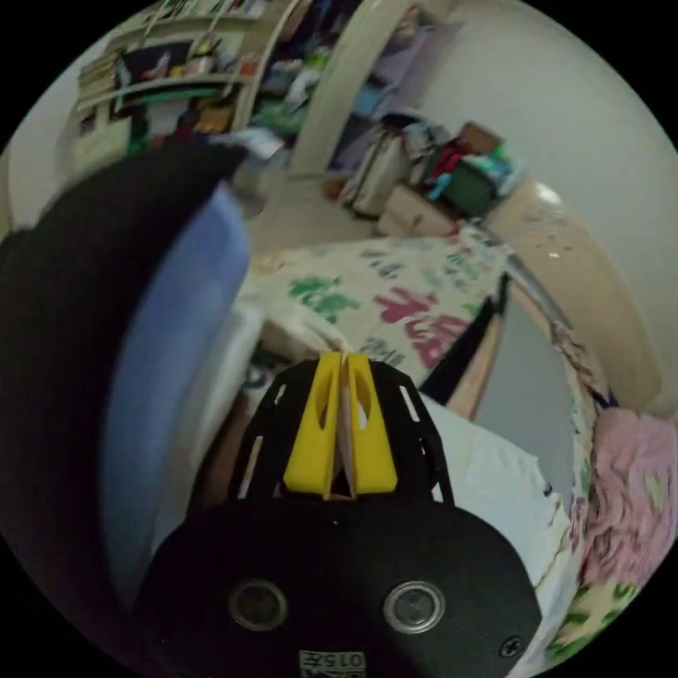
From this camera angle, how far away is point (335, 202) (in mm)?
2154

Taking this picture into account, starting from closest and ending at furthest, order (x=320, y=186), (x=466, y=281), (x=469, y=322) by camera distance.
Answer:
(x=469, y=322)
(x=466, y=281)
(x=320, y=186)

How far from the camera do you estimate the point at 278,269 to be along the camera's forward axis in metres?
0.46

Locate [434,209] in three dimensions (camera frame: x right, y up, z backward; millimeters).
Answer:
(678, 935, -1353)

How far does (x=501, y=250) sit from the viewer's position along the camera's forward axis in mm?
1388

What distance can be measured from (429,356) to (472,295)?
1.563 feet

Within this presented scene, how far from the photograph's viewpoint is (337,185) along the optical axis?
85.90 inches

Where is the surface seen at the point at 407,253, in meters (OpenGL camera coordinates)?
(0.239, 0.303, -0.722)

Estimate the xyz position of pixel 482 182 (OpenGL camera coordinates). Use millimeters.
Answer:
(1137, 1276, -1289)

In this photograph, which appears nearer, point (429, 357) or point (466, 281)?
point (429, 357)

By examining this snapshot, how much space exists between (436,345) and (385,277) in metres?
0.24

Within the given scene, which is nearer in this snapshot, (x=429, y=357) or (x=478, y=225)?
(x=429, y=357)

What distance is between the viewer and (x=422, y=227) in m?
1.47

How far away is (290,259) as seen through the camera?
0.49 metres

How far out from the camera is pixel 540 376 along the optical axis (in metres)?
0.61

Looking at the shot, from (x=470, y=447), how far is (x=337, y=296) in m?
0.40

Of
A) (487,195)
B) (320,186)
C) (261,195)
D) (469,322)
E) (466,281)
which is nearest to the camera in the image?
(469,322)

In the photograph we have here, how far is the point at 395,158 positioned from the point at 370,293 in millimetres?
1946

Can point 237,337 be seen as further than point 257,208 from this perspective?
No

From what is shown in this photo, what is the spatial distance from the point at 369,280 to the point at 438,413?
34.4 cm

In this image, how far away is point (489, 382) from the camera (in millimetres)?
462

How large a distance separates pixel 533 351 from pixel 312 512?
1035mm

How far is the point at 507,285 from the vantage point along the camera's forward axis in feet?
3.37
